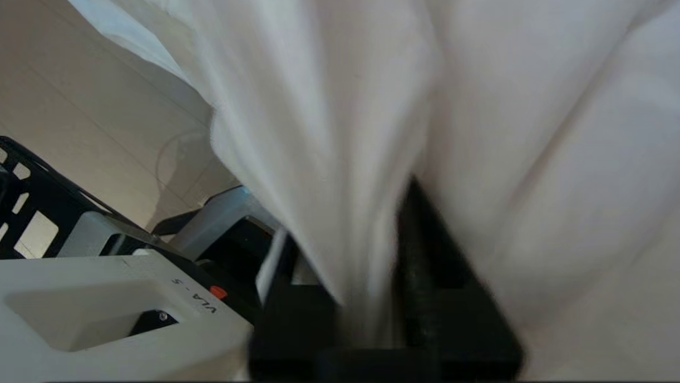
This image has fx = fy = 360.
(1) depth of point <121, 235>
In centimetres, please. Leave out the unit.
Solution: 41.9
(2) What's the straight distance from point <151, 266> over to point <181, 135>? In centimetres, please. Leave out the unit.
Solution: 75.3
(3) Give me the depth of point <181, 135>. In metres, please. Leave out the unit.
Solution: 1.040
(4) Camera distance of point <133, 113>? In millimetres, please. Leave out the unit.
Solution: 1094
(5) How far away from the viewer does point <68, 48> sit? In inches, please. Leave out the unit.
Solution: 47.2
